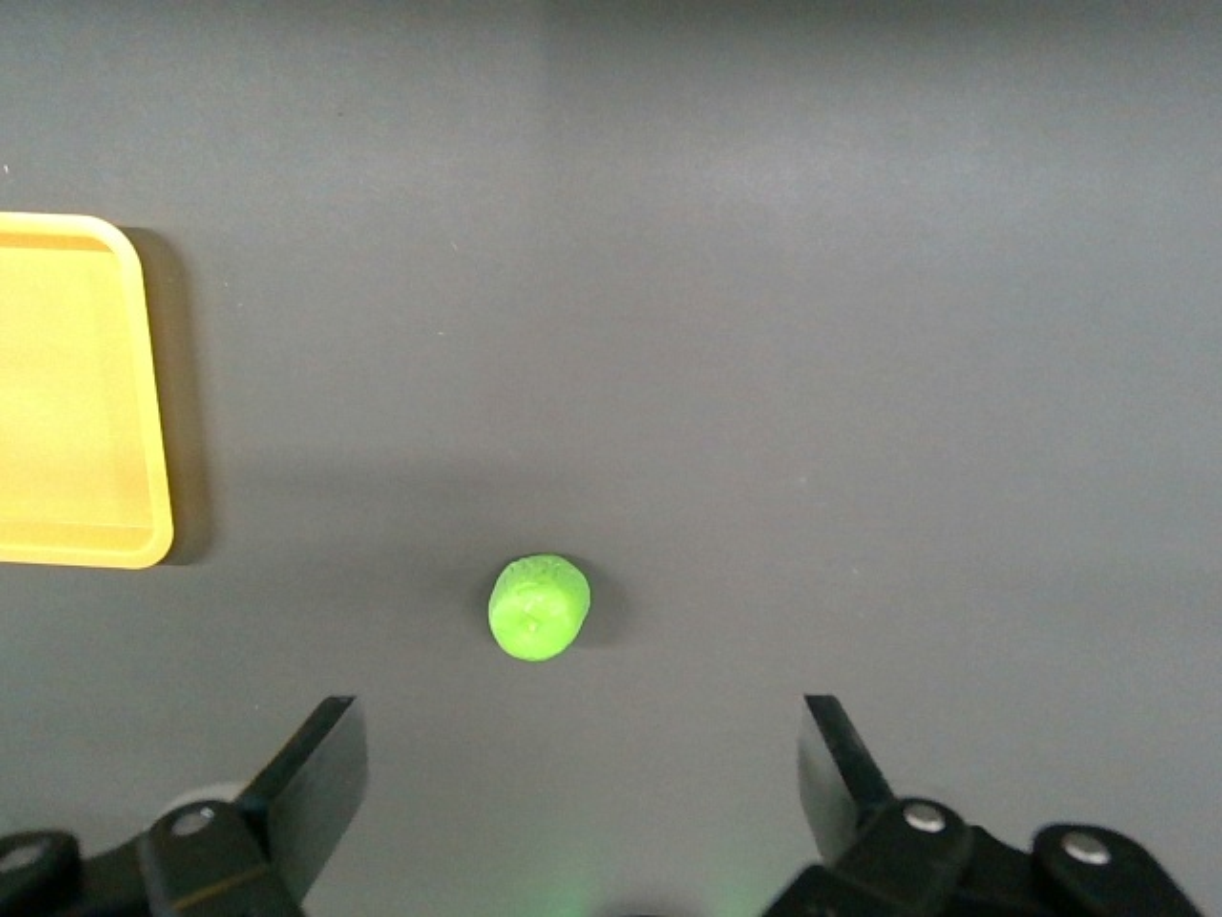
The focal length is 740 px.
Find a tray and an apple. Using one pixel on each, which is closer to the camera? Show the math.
Tray: pixel (86, 551), depth ≈ 58.4 cm
Apple: pixel (539, 608), depth ≈ 52.9 cm
Comparison: 52.9 < 58.4
Closer to the camera: apple
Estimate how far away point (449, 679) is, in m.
0.62
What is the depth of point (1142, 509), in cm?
55.4
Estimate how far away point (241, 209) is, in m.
0.53
